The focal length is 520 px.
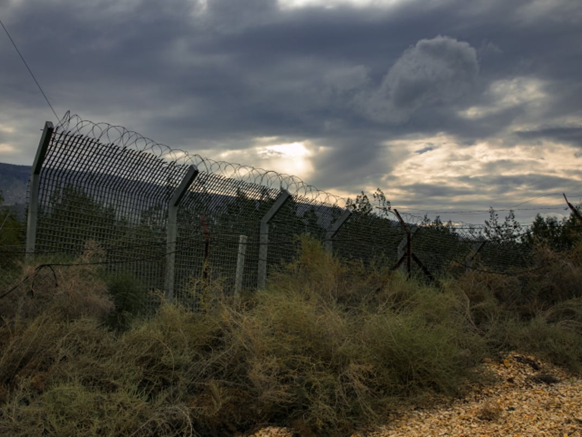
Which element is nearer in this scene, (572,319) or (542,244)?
(572,319)

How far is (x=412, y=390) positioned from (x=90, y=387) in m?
2.94

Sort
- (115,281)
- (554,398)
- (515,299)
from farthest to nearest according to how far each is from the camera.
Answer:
(515,299) > (115,281) > (554,398)

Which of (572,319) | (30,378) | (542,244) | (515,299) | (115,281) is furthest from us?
(542,244)

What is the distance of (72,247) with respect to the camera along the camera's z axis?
6439mm

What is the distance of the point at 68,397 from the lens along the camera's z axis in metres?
4.01

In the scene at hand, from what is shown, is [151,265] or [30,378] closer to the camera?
[30,378]

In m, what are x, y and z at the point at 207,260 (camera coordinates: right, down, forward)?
(-1.13, 0.57, 6.92)

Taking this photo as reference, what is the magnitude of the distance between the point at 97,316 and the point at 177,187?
2361 mm

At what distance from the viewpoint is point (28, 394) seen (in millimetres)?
4174

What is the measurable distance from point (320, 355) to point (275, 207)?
182 inches

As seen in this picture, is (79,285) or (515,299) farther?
(515,299)

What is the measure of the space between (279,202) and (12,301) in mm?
4677

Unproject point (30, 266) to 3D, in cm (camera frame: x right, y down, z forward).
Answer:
(-291, 54, 576)

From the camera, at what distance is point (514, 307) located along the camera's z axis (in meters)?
9.22

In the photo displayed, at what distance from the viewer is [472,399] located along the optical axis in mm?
5233

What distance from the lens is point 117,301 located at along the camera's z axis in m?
6.61

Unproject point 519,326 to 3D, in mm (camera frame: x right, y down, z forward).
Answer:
(3335, 1573, 7566)

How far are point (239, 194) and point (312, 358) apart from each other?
438cm

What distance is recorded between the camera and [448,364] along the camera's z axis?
5.32 meters

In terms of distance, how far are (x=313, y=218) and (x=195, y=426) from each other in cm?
642

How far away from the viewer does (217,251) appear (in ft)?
27.1

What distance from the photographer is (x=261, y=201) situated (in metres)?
9.15
